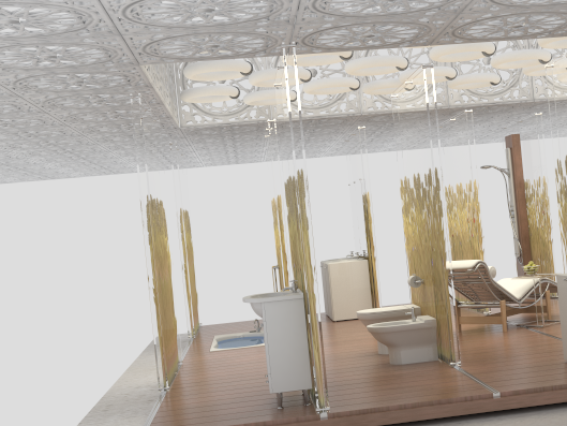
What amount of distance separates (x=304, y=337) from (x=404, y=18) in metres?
2.48

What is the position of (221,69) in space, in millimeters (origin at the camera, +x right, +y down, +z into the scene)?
(-628, -1471, 9911)

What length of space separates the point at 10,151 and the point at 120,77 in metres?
5.94

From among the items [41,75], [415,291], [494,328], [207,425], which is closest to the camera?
[207,425]

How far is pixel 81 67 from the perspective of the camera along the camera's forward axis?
26.4 ft

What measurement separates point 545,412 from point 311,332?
1.77 meters

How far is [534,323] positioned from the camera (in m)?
10.4

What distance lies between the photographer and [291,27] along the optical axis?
7092 millimetres

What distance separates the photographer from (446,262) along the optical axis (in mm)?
8157

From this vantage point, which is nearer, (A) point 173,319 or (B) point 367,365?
(B) point 367,365

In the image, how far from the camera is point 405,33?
765 cm

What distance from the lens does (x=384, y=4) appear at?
6.65m

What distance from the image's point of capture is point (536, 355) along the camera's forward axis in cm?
815

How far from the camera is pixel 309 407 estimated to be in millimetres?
6952

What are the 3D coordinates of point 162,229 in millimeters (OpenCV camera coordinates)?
(-1156, 157, 9341)

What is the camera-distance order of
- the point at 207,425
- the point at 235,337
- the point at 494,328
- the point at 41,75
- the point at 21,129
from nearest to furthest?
the point at 207,425 < the point at 41,75 < the point at 494,328 < the point at 21,129 < the point at 235,337

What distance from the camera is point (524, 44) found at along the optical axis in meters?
13.2

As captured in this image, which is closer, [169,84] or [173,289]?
[173,289]

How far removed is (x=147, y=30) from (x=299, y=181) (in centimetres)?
150

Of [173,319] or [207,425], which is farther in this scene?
[173,319]

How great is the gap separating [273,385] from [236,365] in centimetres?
270

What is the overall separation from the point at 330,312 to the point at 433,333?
4826mm

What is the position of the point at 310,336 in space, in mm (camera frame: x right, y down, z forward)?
(188, 861, 6641)
